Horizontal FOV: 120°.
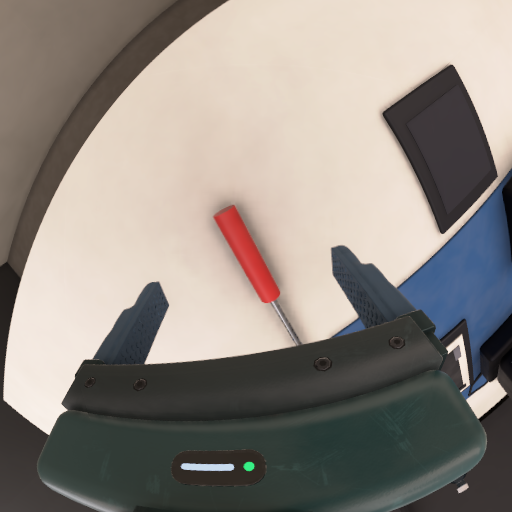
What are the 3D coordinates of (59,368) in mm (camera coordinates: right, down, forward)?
(-300, 172, 260)

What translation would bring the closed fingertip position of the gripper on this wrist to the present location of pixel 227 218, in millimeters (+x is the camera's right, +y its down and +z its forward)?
(-13, -40, 12)

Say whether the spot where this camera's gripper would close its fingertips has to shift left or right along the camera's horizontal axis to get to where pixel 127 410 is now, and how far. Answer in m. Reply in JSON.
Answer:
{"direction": "left", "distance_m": 0.027}

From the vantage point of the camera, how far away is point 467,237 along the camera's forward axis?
191mm

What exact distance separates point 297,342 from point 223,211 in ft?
0.455

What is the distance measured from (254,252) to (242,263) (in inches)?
0.48

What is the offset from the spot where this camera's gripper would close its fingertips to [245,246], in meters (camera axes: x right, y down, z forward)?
(-0.001, -0.021, 0.021)

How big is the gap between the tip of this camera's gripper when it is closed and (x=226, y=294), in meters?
0.064

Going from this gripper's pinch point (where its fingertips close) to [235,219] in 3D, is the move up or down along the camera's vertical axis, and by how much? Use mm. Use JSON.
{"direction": "up", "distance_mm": 39}

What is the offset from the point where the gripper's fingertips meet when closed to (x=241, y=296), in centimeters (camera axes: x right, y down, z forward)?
(-0.6, 2.1, 5.9)

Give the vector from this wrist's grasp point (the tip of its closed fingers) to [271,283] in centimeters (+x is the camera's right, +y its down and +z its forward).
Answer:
(1.9, 0.7, 3.7)

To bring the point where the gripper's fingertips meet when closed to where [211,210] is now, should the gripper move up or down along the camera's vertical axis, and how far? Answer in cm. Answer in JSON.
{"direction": "up", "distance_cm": 4.8}

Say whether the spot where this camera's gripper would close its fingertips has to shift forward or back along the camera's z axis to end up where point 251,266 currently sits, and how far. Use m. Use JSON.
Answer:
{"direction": "forward", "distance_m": 0.028}

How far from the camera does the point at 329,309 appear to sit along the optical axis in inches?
8.68

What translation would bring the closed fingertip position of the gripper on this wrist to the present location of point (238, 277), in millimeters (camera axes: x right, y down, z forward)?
(-8, 4, 51)

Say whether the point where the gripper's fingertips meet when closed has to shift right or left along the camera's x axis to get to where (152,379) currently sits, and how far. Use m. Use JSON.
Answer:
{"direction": "left", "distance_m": 0.023}

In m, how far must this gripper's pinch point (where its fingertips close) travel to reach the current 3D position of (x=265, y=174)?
0.076

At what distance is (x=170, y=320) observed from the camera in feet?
0.722

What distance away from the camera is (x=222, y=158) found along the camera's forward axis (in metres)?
0.164
